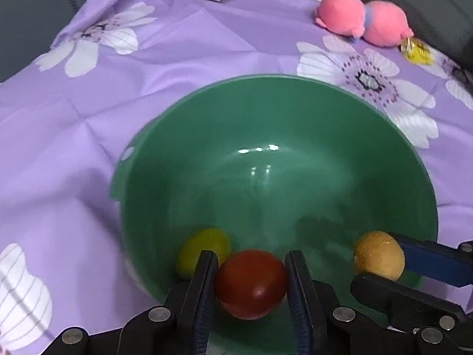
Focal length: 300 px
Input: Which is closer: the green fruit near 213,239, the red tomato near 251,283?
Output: The red tomato is closest.
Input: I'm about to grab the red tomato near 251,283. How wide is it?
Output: Close to 3.0 centimeters.
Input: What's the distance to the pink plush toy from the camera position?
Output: Around 42.6 centimeters.
